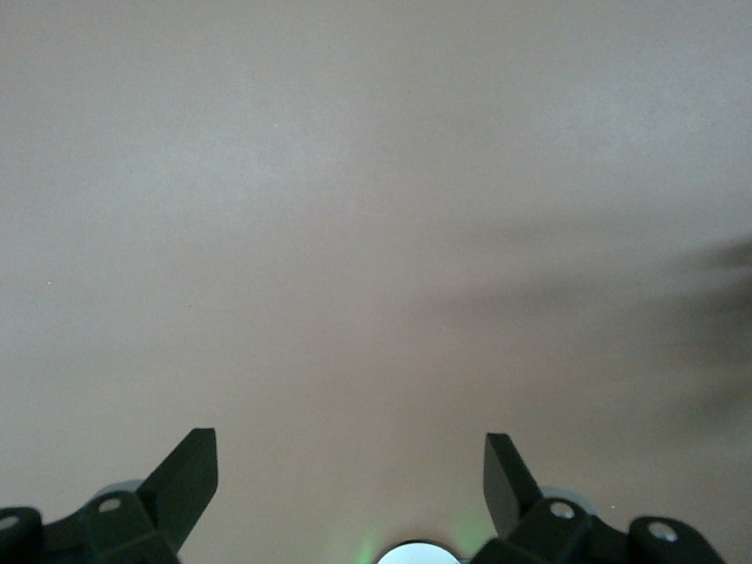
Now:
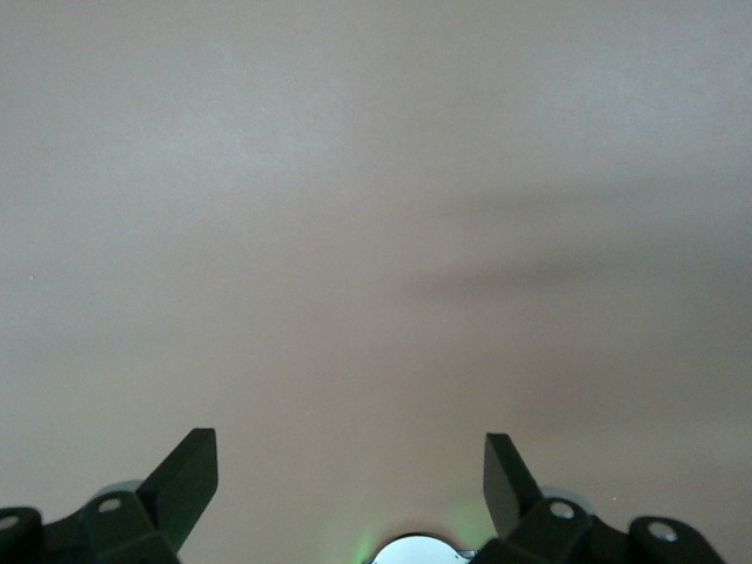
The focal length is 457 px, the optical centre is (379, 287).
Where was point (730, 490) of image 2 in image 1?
[726, 498]
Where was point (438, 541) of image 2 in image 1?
[439, 548]
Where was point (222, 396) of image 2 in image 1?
[228, 400]
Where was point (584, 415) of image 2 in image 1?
[581, 422]
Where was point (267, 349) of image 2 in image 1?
[273, 354]
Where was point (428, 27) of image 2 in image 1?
[430, 50]
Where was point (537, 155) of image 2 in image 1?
[533, 170]
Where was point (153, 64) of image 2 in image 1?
[172, 81]
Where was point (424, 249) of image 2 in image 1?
[426, 258]
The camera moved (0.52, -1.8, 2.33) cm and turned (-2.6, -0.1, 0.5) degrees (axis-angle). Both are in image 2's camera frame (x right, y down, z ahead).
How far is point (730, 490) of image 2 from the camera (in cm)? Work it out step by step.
Same point in image 1: (726, 498)
Lens distortion: small
Without the rotation = (726, 498) rotated by (2.6, 0.1, -0.5) degrees = (722, 471)
Parallax in y = 471 − 490 = -19 px
Pixels from centre = 471 − 287 = 184 px
Depth = (focal length × move down − pixels from centre × move ahead) ÷ parallax = (457 × (-1.8) − 184 × 2.33) ÷ (-19) = (-822.6 − 428.72) ÷ (-19) = -1251.32 ÷ (-19) = 65.9 cm
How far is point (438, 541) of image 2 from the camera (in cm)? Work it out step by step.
Same point in image 1: (439, 548)
Lens distortion: small
Without the rotation = (439, 548) rotated by (2.6, 0.1, -0.5) degrees = (440, 521)
Parallax in y = 521 − 541 = -20 px
Pixels from centre = 521 − 287 = 234 px
Depth = (focal length × move down − pixels from centre × move ahead) ÷ parallax = (457 × (-1.8) − 234 × 2.33) ÷ (-20) = (-822.6 − 545.22) ÷ (-20) = -1367.82 ÷ (-20) = 68.4 cm
